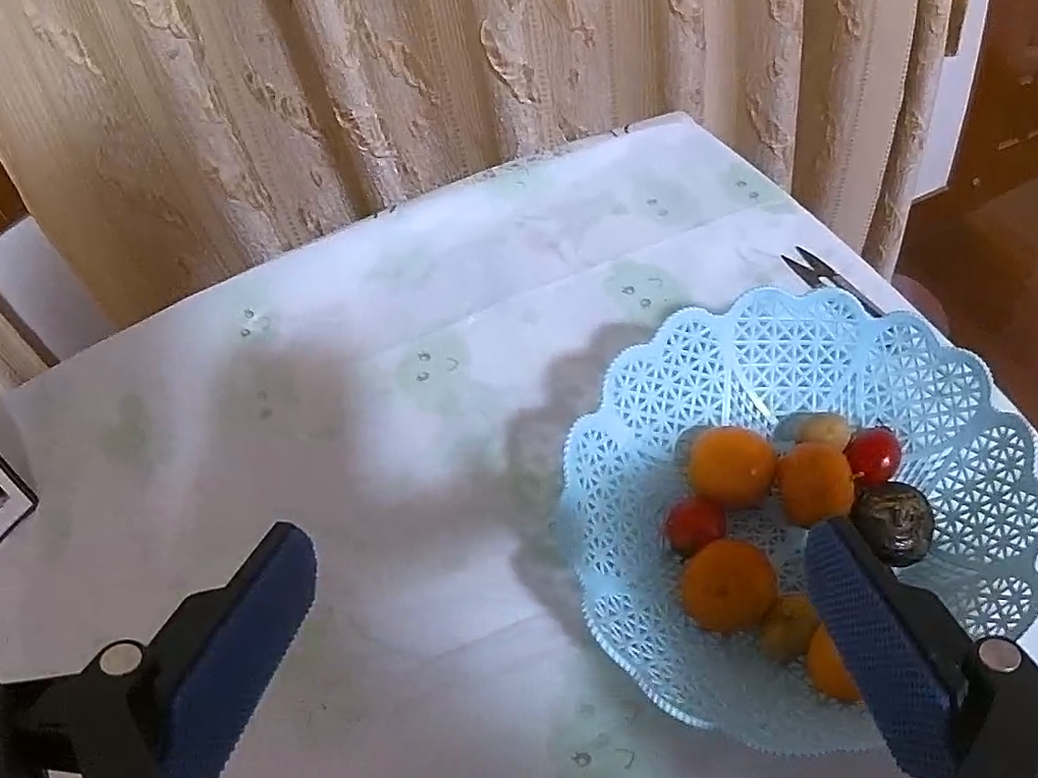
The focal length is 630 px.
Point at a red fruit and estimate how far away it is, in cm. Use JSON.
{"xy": [693, 523], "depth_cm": 25.8}
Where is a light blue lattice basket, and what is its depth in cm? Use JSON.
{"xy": [777, 353], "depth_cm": 30.4}
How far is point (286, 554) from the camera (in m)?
0.099
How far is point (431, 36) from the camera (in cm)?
59.8
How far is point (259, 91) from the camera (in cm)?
57.0
